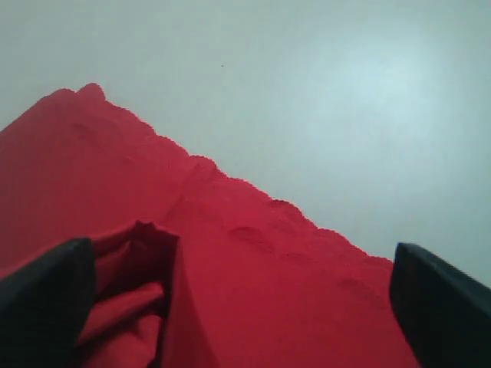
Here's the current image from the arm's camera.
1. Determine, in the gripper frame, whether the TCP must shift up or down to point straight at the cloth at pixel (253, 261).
Move the gripper down.
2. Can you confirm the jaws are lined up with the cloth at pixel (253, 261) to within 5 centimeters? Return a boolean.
false
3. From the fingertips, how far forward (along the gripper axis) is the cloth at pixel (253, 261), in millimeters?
98 millimeters more.
